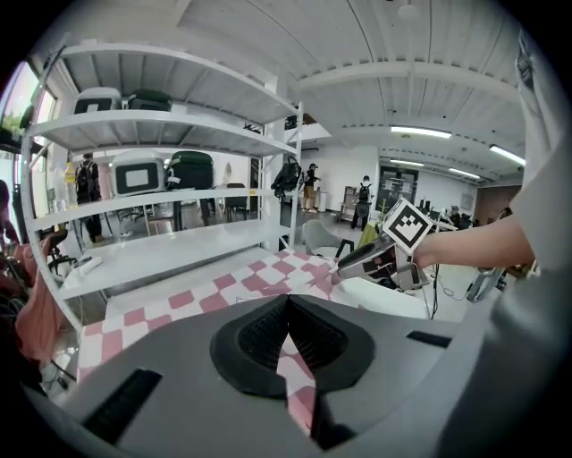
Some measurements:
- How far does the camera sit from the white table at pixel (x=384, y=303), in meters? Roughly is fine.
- ~0.32 m.
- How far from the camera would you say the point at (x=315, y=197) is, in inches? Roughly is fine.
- ~186 in.
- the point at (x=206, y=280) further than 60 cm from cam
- Yes.
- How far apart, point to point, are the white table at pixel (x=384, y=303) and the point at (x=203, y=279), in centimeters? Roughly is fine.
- ~143 cm.
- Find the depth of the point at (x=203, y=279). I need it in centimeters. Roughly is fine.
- ~116 cm.
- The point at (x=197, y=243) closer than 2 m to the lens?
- Yes.
